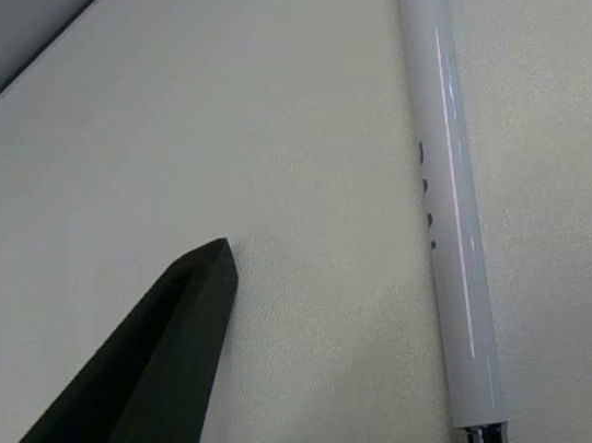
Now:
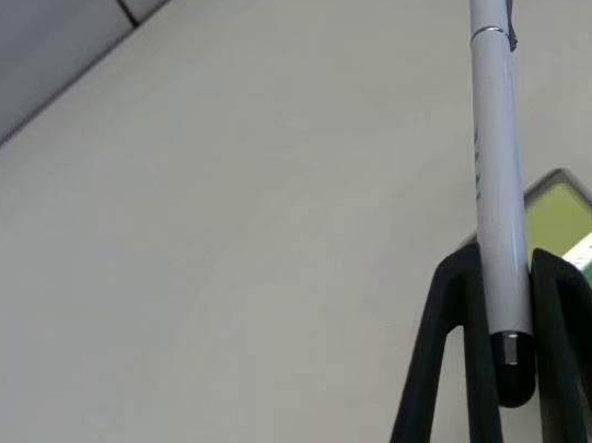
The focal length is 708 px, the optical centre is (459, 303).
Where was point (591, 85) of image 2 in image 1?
out of view
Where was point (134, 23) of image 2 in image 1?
out of view
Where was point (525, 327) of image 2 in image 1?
on the gripper
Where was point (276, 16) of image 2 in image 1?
out of view
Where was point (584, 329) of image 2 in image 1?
on the gripper
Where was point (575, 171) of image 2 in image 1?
out of view
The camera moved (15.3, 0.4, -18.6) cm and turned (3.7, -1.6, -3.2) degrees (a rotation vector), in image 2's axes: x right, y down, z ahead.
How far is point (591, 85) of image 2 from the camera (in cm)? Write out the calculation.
Match in image 1: out of view, so can't triangulate
Depth by eye ≈ 34.6 cm
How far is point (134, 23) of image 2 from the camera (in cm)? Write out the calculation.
Match in image 1: out of view, so can't triangulate
Depth by eye ≈ 33.2 cm
